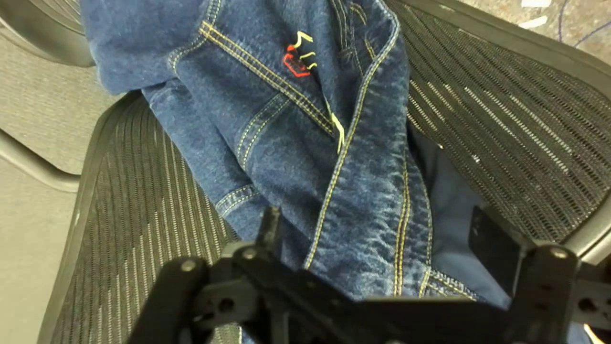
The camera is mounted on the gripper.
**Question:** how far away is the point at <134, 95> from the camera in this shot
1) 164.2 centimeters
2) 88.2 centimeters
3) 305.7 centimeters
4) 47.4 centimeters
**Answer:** 4) 47.4 centimeters

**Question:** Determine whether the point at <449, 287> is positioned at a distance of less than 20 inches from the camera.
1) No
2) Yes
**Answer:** 2) Yes

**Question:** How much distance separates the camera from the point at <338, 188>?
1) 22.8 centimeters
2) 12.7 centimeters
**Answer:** 1) 22.8 centimeters

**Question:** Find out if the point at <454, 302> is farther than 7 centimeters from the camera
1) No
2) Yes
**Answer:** 2) Yes

